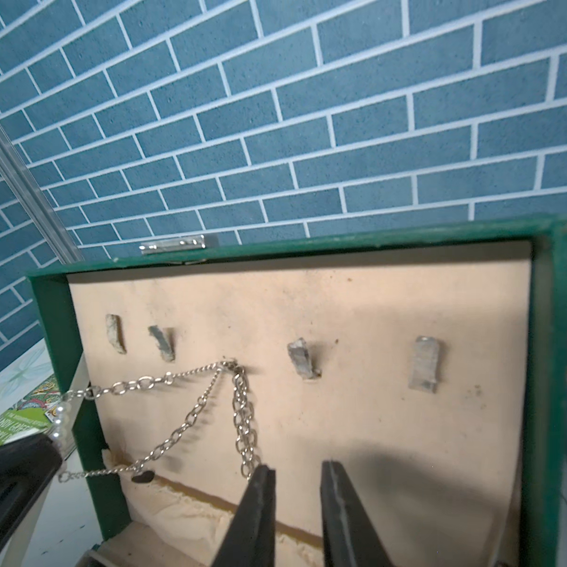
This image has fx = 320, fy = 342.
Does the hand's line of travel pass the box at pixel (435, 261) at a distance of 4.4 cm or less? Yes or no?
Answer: No
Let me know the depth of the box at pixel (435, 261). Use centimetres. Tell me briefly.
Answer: 9.7 cm, roughly.
